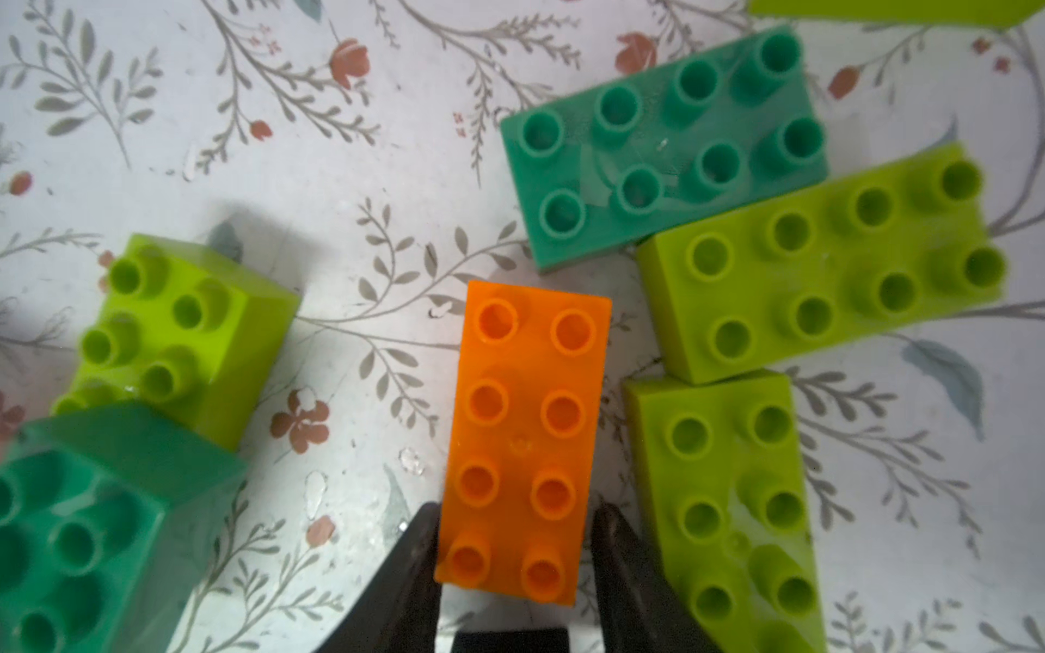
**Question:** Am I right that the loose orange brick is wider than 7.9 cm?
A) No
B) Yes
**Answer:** A

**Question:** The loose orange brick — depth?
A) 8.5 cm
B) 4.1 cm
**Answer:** A

